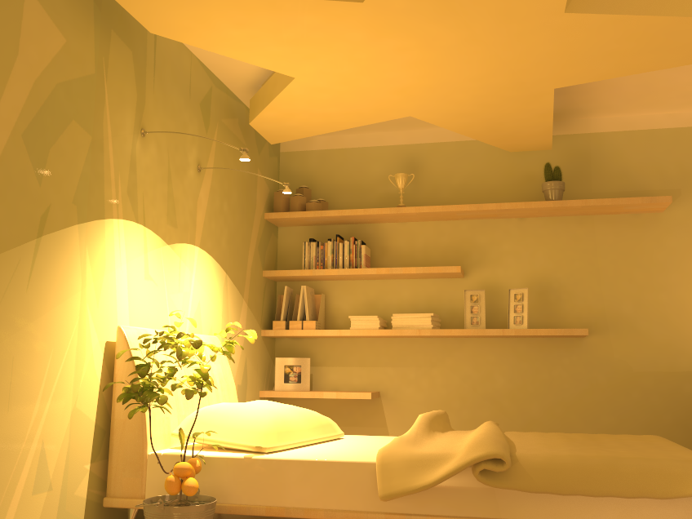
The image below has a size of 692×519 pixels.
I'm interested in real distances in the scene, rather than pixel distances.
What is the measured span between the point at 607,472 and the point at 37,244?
214cm

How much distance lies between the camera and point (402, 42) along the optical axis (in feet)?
10.5

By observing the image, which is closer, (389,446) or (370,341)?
(389,446)

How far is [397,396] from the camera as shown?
192 inches

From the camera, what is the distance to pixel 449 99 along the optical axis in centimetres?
387

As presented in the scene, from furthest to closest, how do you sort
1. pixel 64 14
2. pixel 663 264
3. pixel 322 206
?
pixel 322 206 > pixel 663 264 > pixel 64 14

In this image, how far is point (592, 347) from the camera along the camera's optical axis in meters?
4.65

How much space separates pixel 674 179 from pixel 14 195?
156 inches

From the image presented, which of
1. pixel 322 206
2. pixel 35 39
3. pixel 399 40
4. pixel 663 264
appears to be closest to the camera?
pixel 35 39

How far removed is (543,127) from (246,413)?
2476mm

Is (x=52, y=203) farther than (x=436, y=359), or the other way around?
(x=436, y=359)

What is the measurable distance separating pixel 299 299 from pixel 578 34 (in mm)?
2519

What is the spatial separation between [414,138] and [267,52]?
2.00m

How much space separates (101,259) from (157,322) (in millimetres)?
563

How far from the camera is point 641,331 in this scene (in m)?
4.59

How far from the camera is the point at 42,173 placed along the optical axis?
2.62 meters

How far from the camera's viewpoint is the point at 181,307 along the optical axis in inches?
146

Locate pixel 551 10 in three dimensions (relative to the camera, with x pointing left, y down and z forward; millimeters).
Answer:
(-828, -1005, 2897)

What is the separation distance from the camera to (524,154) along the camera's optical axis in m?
4.93

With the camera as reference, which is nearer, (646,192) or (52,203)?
(52,203)

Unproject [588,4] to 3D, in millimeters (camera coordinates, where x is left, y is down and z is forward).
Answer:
(-991, -1040, 2931)

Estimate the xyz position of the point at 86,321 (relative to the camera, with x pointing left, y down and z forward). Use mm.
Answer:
(1030, 247, 2872)

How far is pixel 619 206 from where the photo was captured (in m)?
4.52
